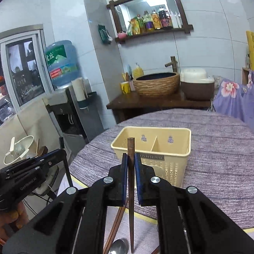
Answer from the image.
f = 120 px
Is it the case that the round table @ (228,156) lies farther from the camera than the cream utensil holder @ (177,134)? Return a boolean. True
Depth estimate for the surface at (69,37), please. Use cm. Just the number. 78.2
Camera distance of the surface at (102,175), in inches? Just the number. 13.9
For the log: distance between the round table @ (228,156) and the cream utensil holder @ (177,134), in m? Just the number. 0.230
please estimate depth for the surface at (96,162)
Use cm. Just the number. 41.1
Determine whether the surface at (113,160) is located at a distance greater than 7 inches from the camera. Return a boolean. True
